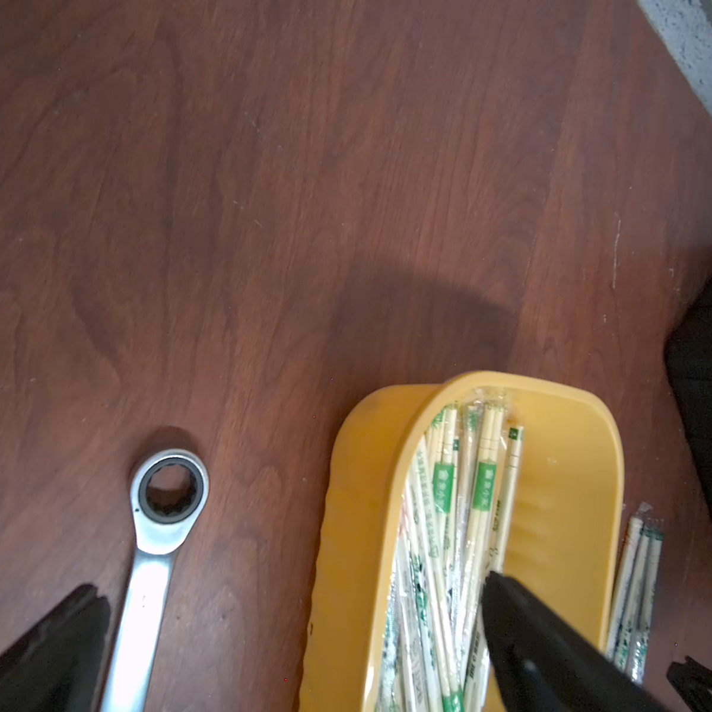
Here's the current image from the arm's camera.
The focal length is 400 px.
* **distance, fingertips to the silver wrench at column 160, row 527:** 87 mm
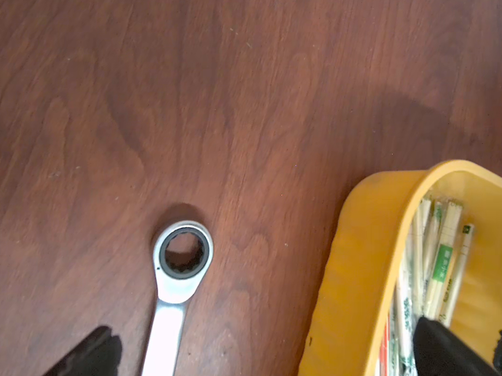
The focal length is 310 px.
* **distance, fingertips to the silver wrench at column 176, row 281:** 83 mm
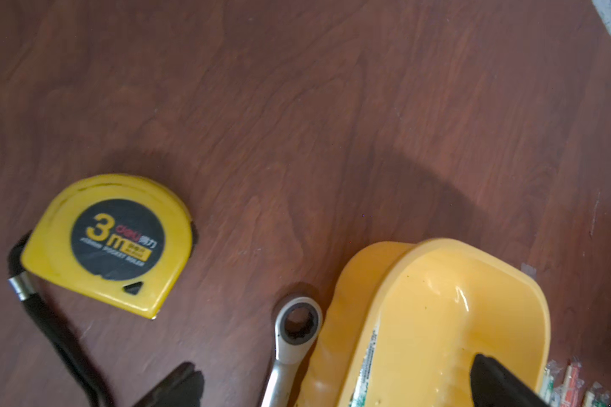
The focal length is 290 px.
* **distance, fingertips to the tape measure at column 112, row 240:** 111 mm
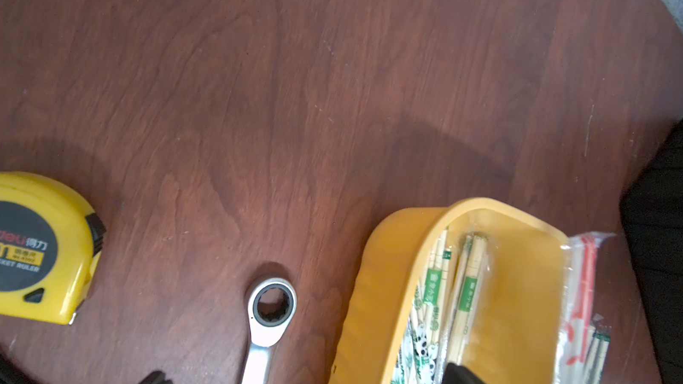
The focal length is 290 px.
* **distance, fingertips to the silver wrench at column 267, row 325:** 86 mm
